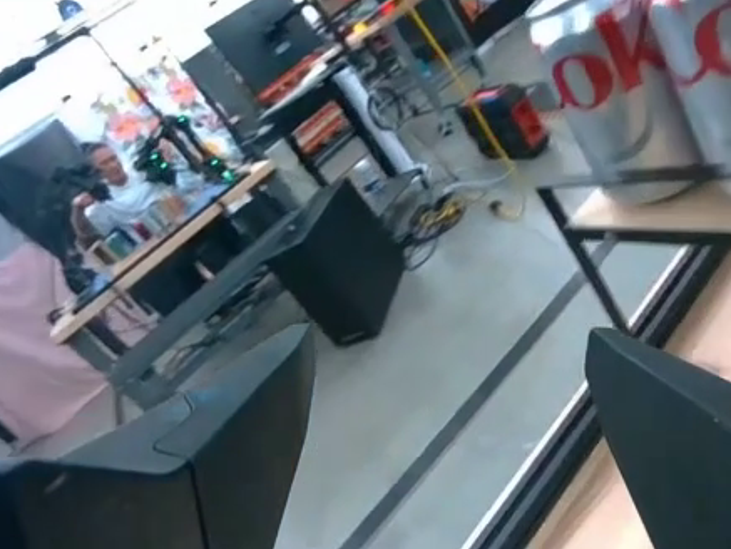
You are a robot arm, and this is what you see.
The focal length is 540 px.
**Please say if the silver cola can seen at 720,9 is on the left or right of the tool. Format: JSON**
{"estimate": "right"}

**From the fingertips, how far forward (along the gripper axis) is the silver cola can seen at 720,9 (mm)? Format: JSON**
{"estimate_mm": 131}

